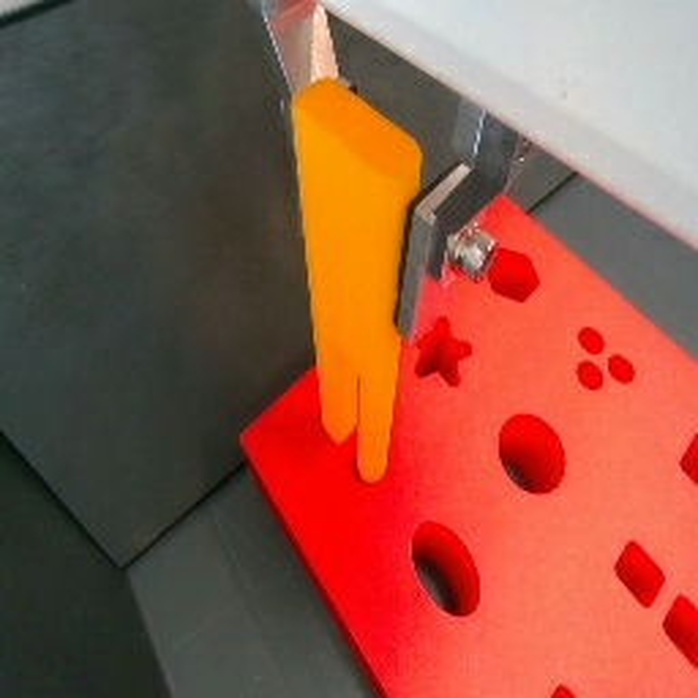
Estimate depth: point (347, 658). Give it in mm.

231 millimeters

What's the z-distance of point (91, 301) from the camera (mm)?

223 millimeters

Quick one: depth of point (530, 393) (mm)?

243 millimeters

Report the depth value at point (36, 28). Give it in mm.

197 millimeters

